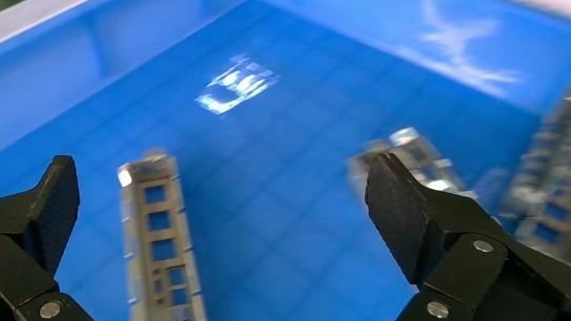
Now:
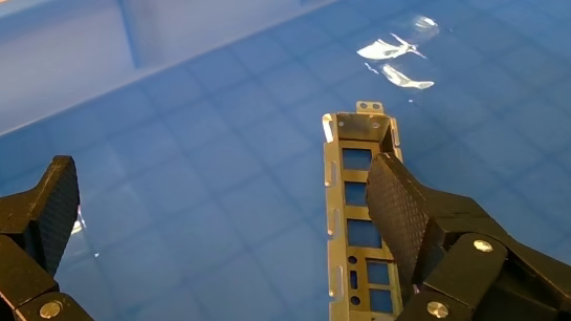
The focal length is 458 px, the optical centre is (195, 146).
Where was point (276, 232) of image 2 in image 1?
[100, 267]
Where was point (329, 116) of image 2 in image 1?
[125, 167]
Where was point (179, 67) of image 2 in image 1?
[8, 150]
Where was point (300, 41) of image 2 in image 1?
[107, 108]
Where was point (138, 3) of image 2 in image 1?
out of view
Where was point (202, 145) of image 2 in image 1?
hidden
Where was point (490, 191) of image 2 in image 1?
[255, 195]
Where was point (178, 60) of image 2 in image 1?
[6, 144]
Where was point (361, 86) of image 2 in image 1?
[158, 136]
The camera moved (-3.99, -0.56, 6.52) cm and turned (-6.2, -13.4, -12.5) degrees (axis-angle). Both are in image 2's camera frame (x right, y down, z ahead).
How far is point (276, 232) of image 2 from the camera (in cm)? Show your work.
Same point in image 1: (100, 267)
Lens distortion: small
With the camera's turn undone = (100, 267) rotated by (6.2, 13.4, 12.5) degrees = (191, 202)
Disparity in x = 191 - 276 = -85 px
Pixels from centre = 191 - 195 = -4 px
Depth = (focal length * move right - pixels from centre * move ahead) / disparity = (458 * (-3.99) - (-4) * 6.52) / (-85) = (-1827.42 - (-26.08)) / (-85) = -1801.34 / (-85) = 21.2 cm
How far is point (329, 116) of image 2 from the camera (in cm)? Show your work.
Same point in image 1: (125, 167)
Lens distortion: small
With the camera's turn undone = (125, 167) rotated by (6.2, 13.4, 12.5) degrees = (235, 114)
Disparity in x = 235 - 329 = -94 px
Pixels from centre = 235 - 195 = 40 px
Depth = (focal length * move right - pixels from centre * move ahead) / disparity = (458 * (-3.99) - 40 * 6.52) / (-94) = (-1827.42 - 260.8) / (-94) = -2088.22 / (-94) = 22.2 cm
